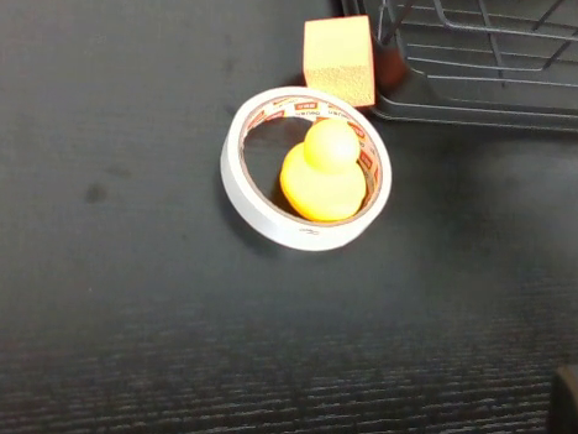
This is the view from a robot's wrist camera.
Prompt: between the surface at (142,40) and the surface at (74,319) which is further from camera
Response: surface at (142,40)

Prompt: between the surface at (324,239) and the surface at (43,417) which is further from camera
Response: surface at (324,239)

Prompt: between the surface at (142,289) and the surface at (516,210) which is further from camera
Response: surface at (516,210)

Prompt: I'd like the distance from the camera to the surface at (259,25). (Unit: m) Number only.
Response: 0.472

